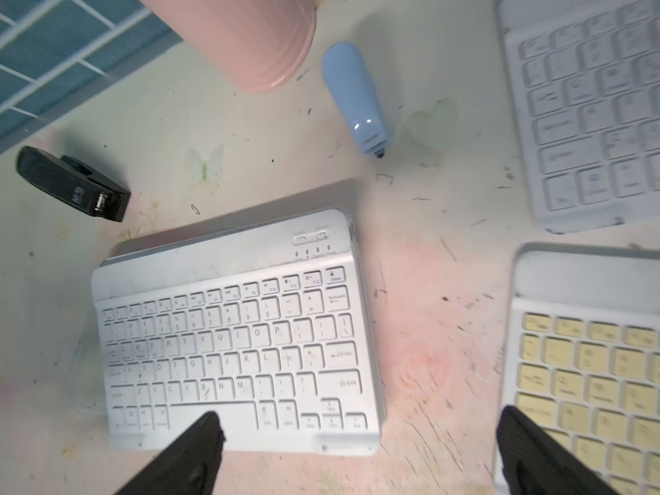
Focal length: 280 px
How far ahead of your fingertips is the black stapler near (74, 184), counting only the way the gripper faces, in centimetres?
19.2
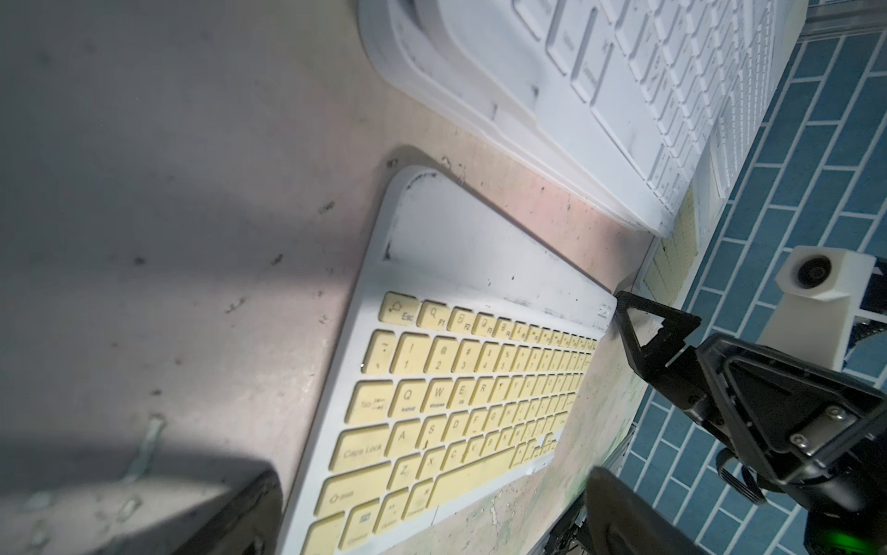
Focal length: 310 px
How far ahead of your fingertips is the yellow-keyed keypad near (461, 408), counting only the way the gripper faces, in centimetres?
4.4
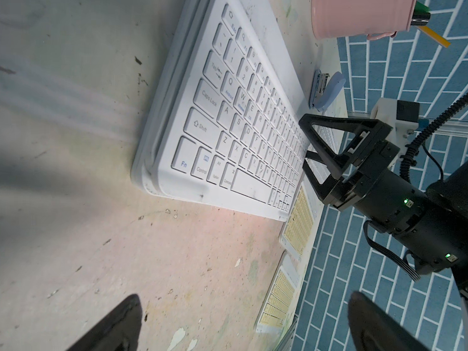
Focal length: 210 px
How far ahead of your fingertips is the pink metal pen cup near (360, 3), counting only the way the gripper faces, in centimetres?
25.1
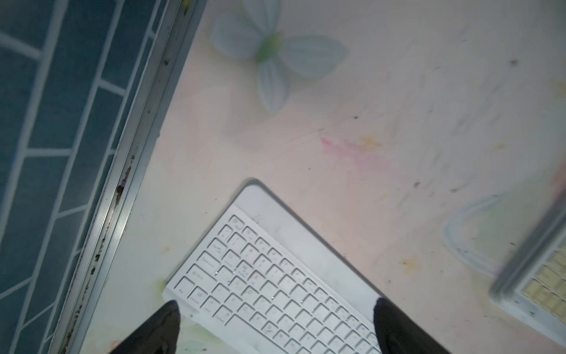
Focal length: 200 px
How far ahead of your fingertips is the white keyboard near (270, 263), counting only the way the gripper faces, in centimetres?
9.0
